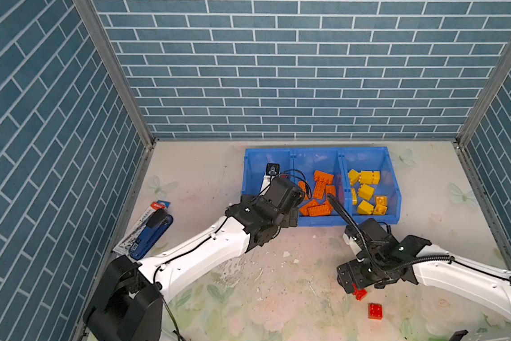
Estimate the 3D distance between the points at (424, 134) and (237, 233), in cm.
97.1
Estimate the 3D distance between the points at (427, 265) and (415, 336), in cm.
35.0
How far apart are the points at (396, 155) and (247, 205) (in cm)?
75.3
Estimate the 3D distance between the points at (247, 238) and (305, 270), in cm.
40.6
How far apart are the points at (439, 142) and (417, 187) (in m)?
0.244
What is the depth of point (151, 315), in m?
0.431
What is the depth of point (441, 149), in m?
1.241
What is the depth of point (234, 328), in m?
0.829
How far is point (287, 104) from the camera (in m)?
1.155
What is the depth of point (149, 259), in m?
0.473
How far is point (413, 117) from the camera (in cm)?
120.4
